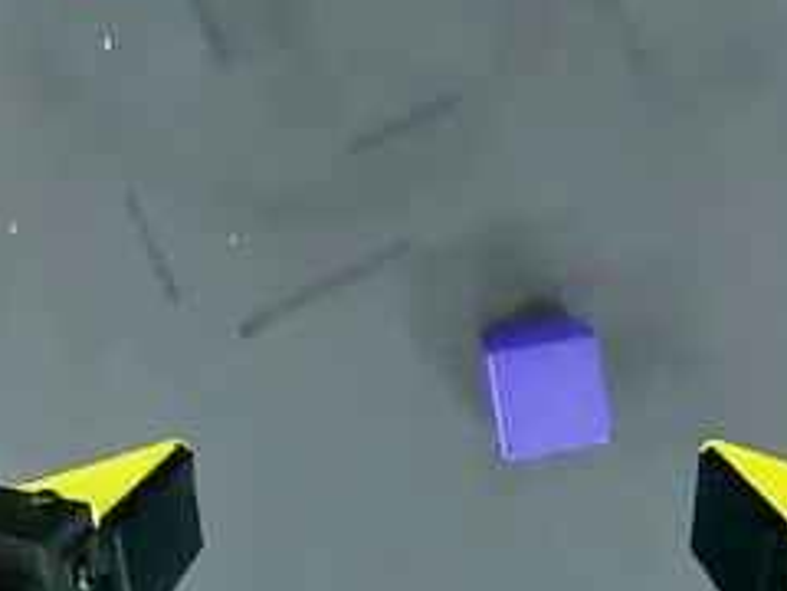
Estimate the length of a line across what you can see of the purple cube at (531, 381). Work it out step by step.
Actual size ≈ 3.0 cm
Opposite edges: (487, 389), (600, 369)
Size in the image = √((600 − 487)² + (389 − 369)²) = 115 px
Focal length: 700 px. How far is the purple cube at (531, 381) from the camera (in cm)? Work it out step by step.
Distance = focal length × actual size / size in the image = 700 × 3.0 / 115 = 18.3 cm
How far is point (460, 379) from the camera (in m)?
0.205
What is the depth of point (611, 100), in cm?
20.9
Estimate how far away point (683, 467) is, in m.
0.210
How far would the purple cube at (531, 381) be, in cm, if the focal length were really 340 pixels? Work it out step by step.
Distance = focal length × actual size / size in the image = 340 × 3.0 / 115 = 8.9 cm
